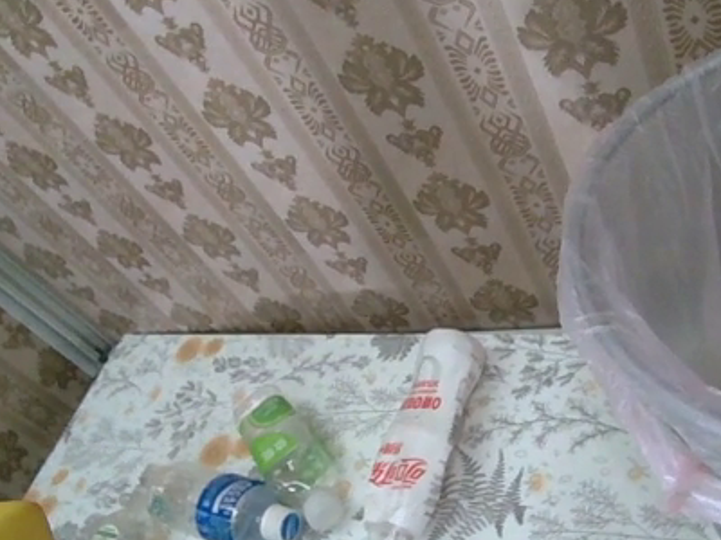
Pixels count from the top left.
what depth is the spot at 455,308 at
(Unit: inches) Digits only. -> 28.2
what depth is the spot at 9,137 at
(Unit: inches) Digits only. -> 28.2
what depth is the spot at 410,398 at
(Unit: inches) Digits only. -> 24.9
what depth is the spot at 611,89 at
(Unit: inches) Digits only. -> 18.2
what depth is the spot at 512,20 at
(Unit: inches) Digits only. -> 17.5
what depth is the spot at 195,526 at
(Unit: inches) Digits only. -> 27.3
